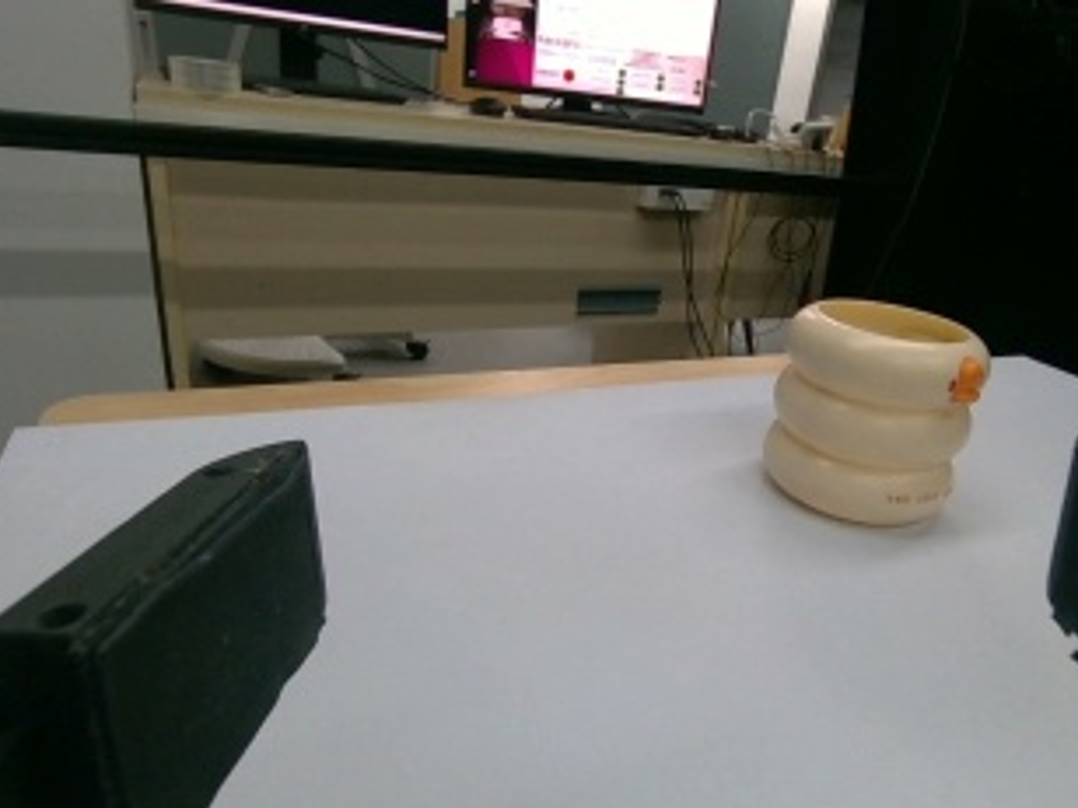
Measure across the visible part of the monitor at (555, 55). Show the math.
Physical size ≈ 58.7 cm
Edges: (467, 55), (708, 55)
Size in pixels = 708 - 467 = 241 px
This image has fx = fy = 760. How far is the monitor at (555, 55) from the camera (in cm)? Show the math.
Distance = focal length * physical size / size in pixels = 760 * 58.7 / 241 = 185.1 cm
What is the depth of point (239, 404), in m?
0.50
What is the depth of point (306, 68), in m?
1.67
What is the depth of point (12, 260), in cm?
114.9
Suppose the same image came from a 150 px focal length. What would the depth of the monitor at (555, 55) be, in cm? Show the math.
Distance = focal length * physical size / size in pixels = 150 * 58.7 / 241 = 36.5 cm
